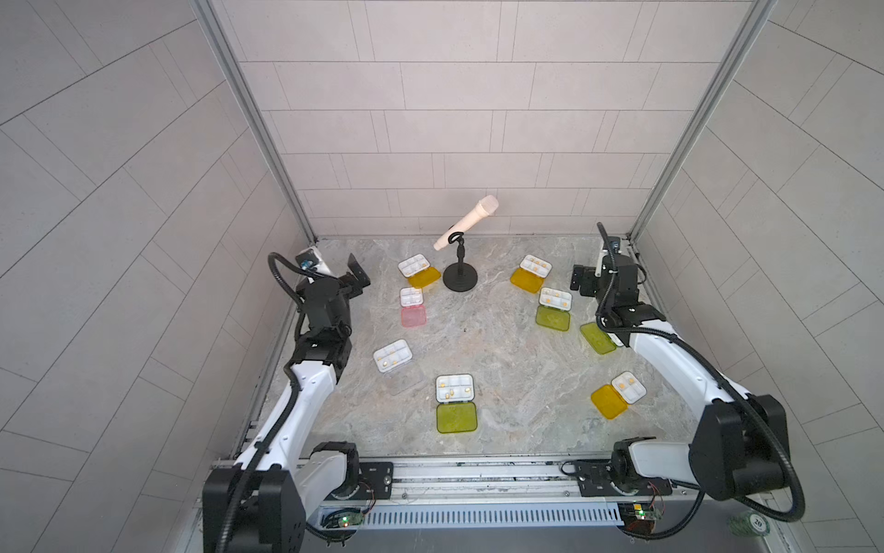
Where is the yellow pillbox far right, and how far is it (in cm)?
(530, 275), 110.1 cm
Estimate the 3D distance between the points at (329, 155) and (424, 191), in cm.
30.7
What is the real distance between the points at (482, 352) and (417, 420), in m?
0.245
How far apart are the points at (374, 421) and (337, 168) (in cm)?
73.4
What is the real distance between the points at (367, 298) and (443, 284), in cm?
24.0
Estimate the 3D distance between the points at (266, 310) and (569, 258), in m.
0.967
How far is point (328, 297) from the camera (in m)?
0.573
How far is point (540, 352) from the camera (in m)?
0.947
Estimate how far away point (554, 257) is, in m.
1.173
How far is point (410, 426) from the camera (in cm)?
81.7
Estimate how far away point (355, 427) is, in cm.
81.5
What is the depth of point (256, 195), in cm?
91.4
